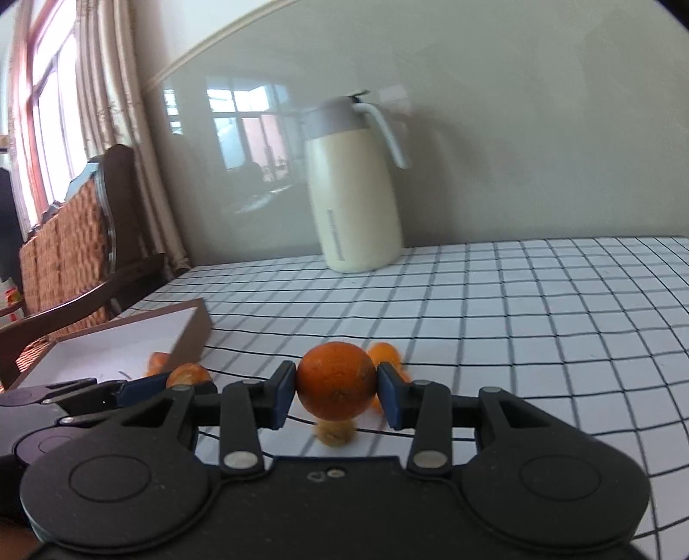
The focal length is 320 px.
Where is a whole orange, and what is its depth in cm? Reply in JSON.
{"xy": [336, 374], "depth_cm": 12.3}
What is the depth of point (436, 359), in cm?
27.0
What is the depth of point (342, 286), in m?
0.466
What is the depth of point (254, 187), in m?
0.667
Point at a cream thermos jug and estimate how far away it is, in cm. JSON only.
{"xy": [350, 187], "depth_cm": 44.8}
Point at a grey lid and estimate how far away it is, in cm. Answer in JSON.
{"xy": [333, 117], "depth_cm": 41.6}
